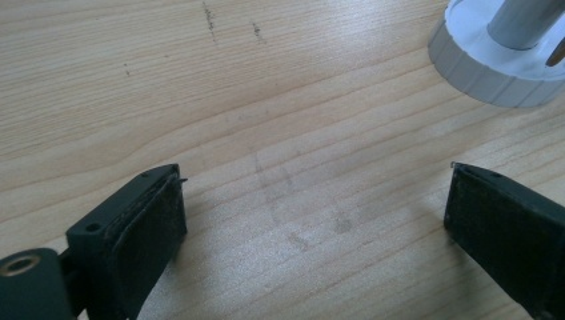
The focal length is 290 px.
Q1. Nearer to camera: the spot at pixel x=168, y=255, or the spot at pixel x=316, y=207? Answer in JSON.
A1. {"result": "spot at pixel x=168, y=255"}

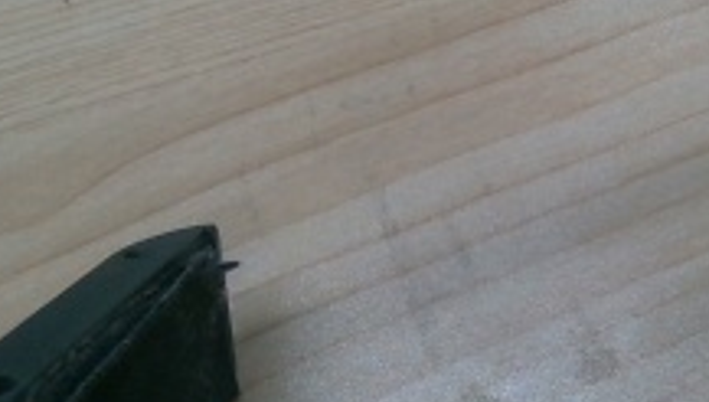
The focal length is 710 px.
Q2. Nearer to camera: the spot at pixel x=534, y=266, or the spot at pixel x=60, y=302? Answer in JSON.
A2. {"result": "spot at pixel x=60, y=302"}

